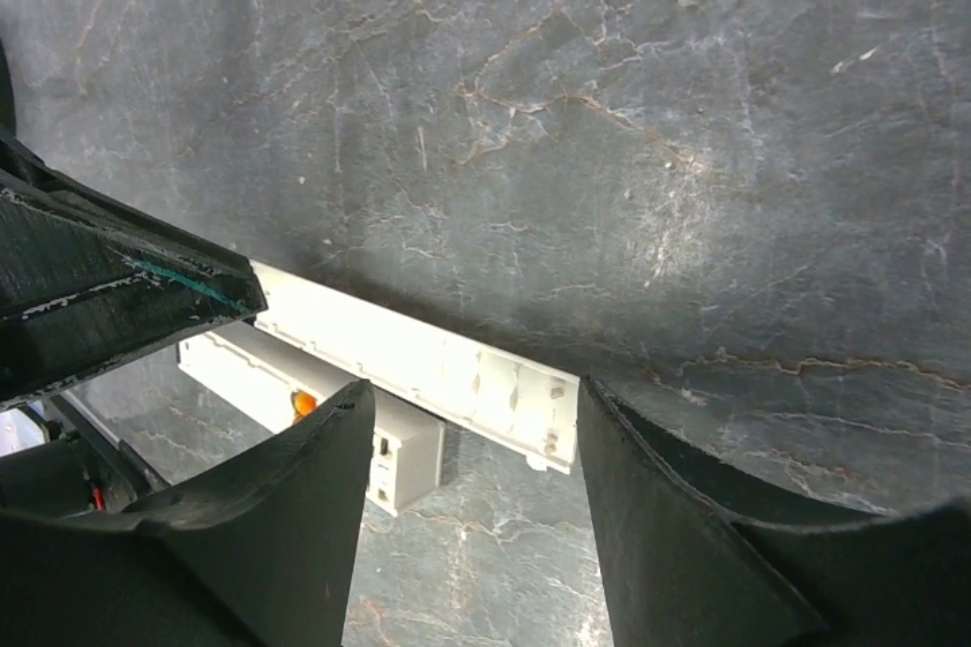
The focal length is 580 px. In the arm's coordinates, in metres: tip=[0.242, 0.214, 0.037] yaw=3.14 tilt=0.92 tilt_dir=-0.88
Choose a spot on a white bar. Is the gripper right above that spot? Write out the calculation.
White bar: pixel (495, 391)
Going straight down, the gripper lands at: (521, 372)
Offset right in the picture ≈ -0.007 m
Offset up in the picture ≈ -0.006 m
Picture right, in the arm's axes = (cos(yaw), sin(yaw)) = (cos(3.14), sin(3.14)) = (-1.000, 0.002)
Picture up, in the arm's axes = (-sin(yaw), cos(yaw)) = (-0.002, -1.000)
Move = offset right × picture right + offset up × picture up = -0.007 × (-1.000, 0.002) + (-0.006) × (-0.002, -1.000) = (0.007, 0.006) m
Goal = tip + move = (0.242, 0.214) + (0.007, 0.006) = (0.249, 0.220) m
Distance to move = √(0.007² + 0.006²) = 0.009 m
Lined up (within 0.02 m)? 0.009 < 0.02, so yes
